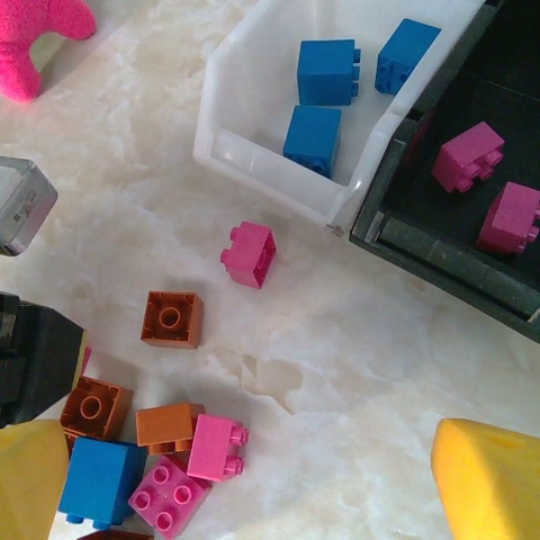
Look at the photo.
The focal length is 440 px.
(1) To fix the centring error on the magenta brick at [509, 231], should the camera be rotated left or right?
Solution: right
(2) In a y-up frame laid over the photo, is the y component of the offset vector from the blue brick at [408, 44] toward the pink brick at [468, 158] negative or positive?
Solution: negative
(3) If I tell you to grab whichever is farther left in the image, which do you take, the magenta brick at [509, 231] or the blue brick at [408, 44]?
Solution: the blue brick
